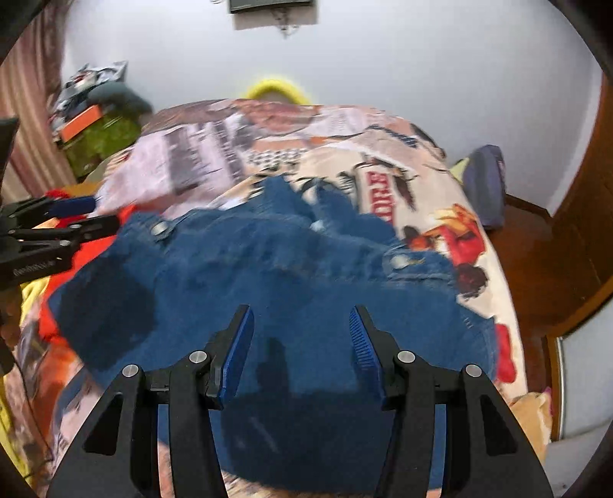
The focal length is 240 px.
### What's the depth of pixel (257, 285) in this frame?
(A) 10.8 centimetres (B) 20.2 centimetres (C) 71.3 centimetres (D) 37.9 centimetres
B

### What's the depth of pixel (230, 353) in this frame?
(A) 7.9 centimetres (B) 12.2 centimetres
A

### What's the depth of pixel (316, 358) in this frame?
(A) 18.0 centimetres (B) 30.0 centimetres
A

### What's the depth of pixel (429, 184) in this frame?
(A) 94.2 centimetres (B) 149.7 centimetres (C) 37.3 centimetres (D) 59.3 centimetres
C

